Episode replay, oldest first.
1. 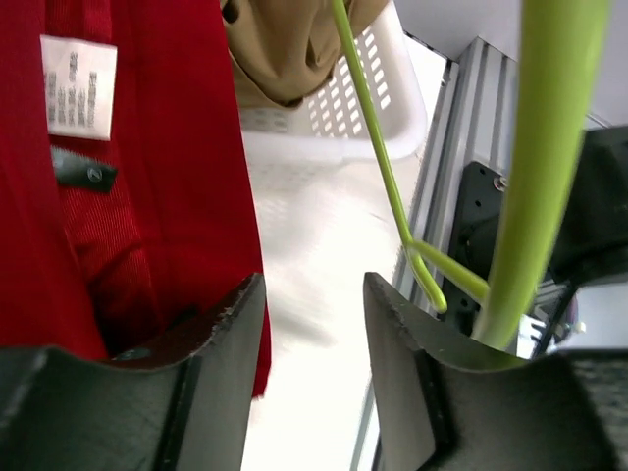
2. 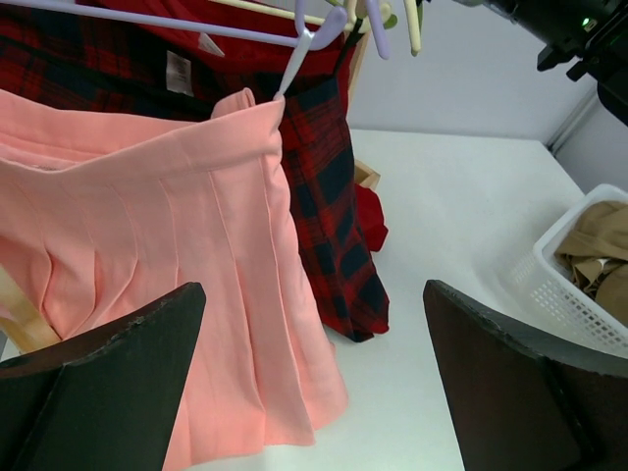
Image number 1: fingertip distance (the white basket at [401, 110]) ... 13 cm.
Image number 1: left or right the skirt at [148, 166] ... Left.
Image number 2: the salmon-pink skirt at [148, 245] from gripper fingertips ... 24 cm.
